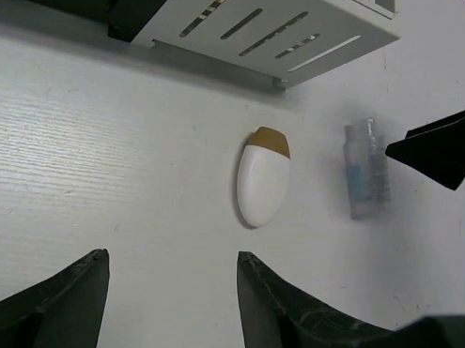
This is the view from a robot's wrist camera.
**Question:** how far away is the perforated white box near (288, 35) from the camera in this shot
No need to be exact. Tell me briefly.
**Answer:** Depth: 0.30 m.

**Question:** Relative to the hand, does the perforated white box fall on the left or right? Tell me briefly.
**Answer:** Right, I think.

